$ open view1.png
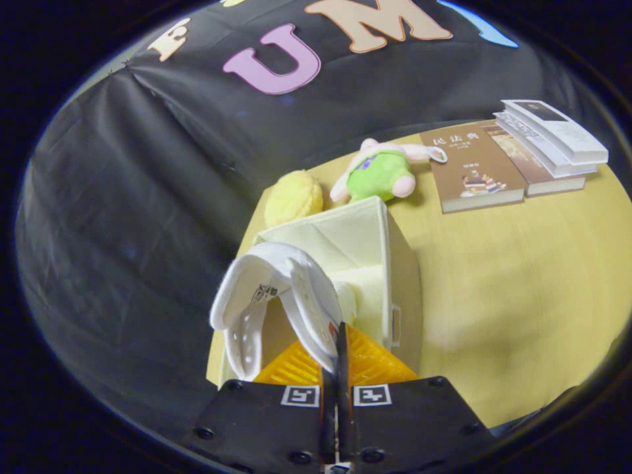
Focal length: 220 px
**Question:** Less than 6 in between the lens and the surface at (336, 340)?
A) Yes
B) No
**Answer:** A

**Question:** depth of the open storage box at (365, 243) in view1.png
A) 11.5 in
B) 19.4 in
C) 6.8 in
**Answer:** A

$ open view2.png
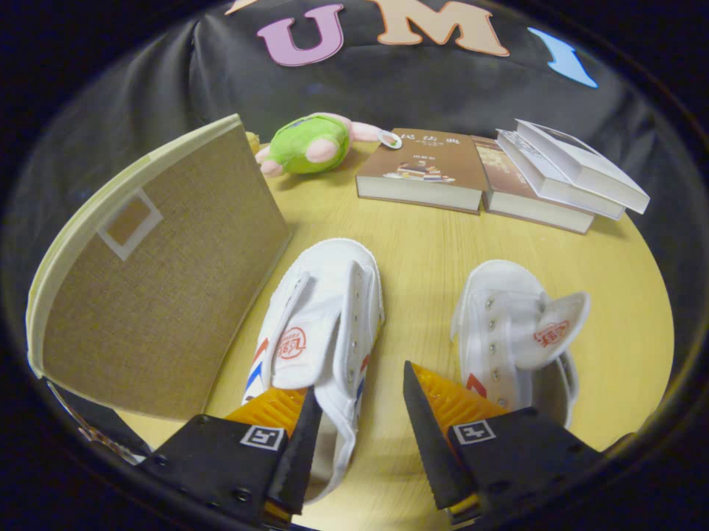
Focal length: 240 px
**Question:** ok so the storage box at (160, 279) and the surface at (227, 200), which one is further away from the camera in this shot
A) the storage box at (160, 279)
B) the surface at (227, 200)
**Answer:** B

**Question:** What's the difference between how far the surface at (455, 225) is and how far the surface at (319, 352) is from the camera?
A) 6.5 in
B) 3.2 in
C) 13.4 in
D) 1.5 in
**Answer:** A

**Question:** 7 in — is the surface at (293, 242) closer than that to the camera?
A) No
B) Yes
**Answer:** A

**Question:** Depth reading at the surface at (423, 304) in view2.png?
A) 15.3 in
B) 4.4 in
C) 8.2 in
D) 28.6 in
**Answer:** C

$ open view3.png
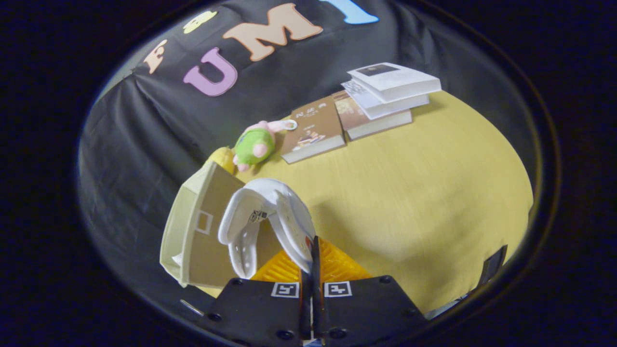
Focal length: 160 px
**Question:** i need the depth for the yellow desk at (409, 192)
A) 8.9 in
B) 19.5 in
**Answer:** A

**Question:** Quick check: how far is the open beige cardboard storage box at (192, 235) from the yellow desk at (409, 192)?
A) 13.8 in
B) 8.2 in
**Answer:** A

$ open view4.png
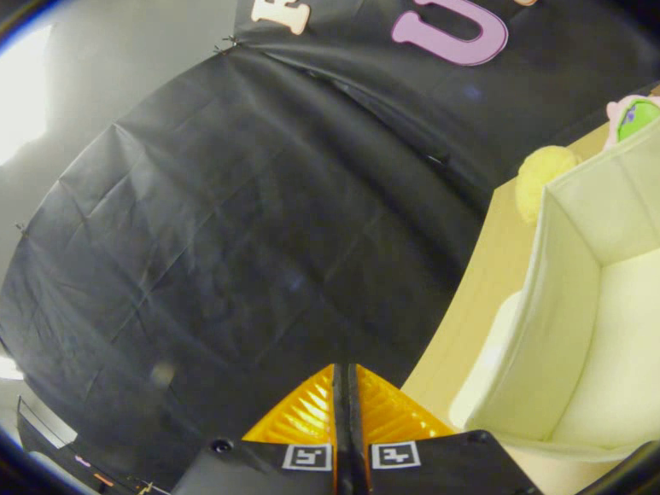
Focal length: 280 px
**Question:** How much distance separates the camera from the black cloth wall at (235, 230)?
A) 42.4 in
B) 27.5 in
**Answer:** B

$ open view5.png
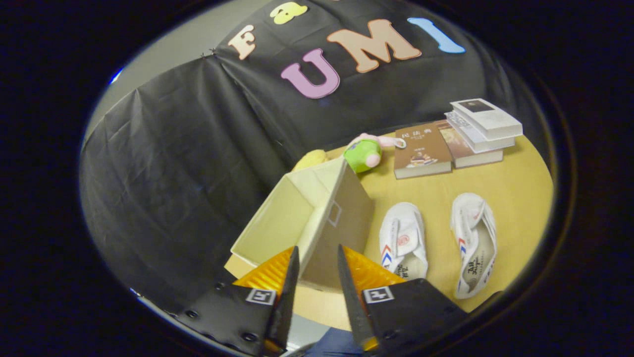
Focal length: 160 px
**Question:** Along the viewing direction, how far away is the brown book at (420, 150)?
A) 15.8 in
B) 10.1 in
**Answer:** A

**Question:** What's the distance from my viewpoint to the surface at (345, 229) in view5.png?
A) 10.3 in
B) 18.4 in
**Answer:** A

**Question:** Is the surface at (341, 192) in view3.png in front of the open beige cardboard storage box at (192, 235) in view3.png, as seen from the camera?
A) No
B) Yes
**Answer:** A

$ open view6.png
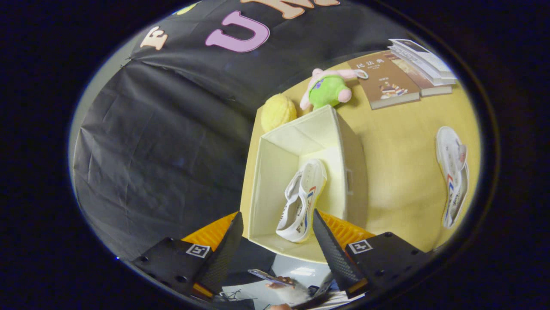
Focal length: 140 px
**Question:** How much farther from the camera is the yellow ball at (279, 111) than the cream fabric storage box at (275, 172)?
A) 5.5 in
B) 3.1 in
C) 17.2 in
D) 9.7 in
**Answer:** A

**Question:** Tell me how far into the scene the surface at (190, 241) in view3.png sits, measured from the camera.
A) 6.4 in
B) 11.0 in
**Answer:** A

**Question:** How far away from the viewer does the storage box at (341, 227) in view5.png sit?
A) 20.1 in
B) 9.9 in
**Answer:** B

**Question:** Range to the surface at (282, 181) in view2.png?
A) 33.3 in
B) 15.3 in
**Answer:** B

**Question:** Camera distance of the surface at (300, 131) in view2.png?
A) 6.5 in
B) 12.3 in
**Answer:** B

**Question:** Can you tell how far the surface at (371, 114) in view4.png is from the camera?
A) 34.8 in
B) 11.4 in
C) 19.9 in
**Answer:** A

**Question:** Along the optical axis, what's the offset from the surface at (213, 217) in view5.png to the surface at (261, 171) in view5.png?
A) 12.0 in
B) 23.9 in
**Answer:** A

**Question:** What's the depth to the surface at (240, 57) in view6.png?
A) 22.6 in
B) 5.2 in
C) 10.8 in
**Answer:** A

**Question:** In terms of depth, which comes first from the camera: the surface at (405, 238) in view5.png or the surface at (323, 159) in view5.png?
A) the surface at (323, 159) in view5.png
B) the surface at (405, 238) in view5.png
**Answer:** B

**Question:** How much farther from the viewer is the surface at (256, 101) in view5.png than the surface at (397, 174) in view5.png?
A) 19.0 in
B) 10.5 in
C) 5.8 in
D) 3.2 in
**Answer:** A

